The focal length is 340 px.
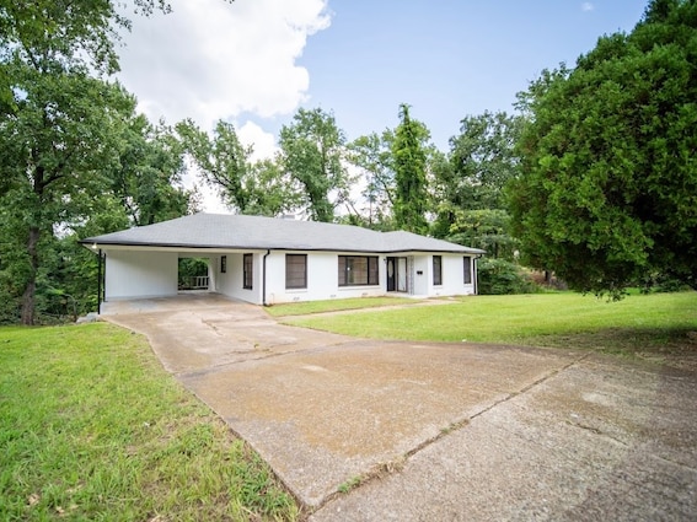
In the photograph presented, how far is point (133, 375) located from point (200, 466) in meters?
2.72

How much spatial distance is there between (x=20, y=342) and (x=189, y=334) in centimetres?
321

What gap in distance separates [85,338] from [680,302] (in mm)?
16854

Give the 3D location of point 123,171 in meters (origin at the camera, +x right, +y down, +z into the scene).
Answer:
(-14.94, -5.95, 21.77)

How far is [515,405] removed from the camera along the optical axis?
10.8 ft

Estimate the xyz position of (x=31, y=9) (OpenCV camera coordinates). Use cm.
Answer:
(-470, -373, 480)

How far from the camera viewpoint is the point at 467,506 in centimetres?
191

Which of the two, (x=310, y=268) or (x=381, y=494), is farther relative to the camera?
(x=310, y=268)

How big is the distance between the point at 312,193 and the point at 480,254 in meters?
15.8

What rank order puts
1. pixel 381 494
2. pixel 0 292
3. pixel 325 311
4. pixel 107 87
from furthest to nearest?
pixel 0 292, pixel 107 87, pixel 325 311, pixel 381 494

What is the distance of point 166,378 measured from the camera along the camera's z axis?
4172 millimetres

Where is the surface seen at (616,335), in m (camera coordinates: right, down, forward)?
(5.04, 1.41, 6.61)

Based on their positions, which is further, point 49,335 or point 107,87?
point 107,87

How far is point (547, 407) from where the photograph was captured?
3.28 metres

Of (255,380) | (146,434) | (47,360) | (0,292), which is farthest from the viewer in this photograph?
(0,292)

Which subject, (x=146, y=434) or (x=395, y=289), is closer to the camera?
(x=146, y=434)

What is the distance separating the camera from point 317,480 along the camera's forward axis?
6.91ft

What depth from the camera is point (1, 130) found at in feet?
40.0

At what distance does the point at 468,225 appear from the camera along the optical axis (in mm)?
22936

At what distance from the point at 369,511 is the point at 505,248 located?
24.5 metres

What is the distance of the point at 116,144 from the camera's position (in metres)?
14.3

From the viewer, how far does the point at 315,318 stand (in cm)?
1002

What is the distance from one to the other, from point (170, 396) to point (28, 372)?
259 centimetres
